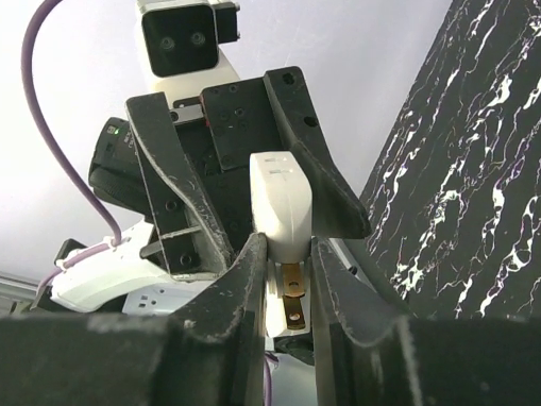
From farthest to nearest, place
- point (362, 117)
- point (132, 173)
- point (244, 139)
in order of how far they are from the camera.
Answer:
point (362, 117)
point (132, 173)
point (244, 139)

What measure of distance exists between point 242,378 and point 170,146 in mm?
164

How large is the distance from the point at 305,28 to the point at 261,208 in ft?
2.138

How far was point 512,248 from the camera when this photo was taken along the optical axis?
1.315 ft

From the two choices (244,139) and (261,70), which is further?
(261,70)

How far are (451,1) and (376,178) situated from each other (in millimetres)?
324

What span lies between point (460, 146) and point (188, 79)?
0.404 meters

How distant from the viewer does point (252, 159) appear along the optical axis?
167mm

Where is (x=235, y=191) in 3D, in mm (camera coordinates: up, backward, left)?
(7, -242, 20)

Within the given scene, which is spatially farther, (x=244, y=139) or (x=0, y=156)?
(x=0, y=156)

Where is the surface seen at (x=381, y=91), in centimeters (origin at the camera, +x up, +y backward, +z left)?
(21.1, -77.1, -21.0)

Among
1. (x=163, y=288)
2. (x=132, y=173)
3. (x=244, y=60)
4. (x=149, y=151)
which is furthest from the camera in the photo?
(x=244, y=60)

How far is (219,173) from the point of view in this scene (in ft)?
0.801

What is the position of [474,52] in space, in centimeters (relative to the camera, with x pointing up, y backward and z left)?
(21.3, -56.2, -28.8)

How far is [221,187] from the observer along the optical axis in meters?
0.241

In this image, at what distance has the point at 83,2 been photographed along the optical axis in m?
0.663

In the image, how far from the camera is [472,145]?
509mm

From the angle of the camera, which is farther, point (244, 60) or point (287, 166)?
point (244, 60)

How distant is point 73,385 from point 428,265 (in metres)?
0.535

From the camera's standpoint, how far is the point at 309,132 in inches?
8.67

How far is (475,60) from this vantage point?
0.556m

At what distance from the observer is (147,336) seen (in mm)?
35

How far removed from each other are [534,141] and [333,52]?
0.415 metres
